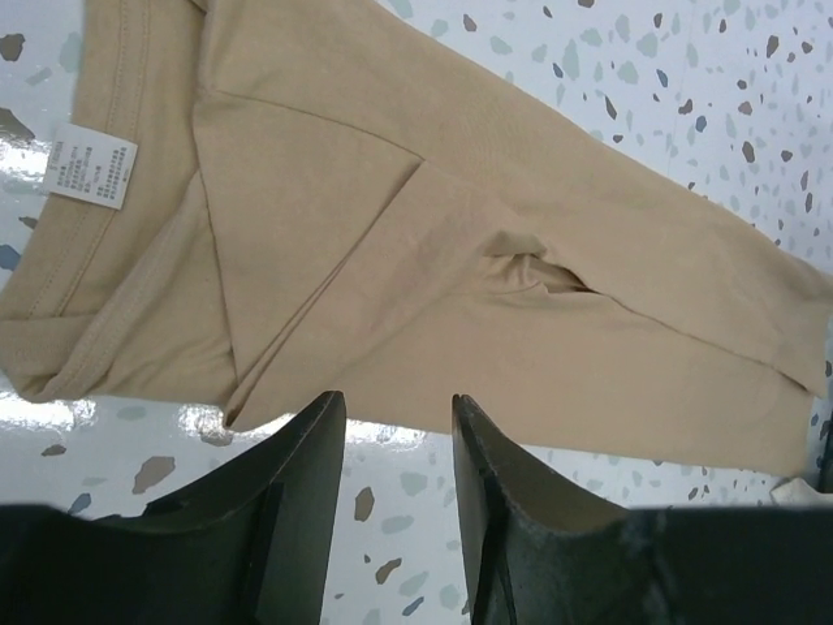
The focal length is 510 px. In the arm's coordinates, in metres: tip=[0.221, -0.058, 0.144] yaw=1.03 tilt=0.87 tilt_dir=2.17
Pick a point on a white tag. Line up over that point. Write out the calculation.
White tag: at (91, 162)
Where the gripper would land: (292, 346)
Error right in the picture ≈ -0.088 m
Error up in the picture ≈ 0.087 m
Picture right, in the arm's axes = (cos(yaw), sin(yaw)) = (cos(1.03), sin(1.03)) = (0.515, 0.857)
Picture up, in the arm's axes = (-sin(yaw), cos(yaw)) = (-0.857, 0.515)
Move = error right × picture right + error up × picture up = -0.088 × (0.515, 0.857) + 0.087 × (-0.857, 0.515) = (-0.120, -0.031) m
Target = tip + move = (0.221, -0.058) + (-0.120, -0.031) = (0.101, -0.089) m
Length of the move = √((-0.120)² + (-0.031)²) = 0.124 m
Lined up to begin with (within 0.02 m)? 0.124 ≥ 0.02, so no
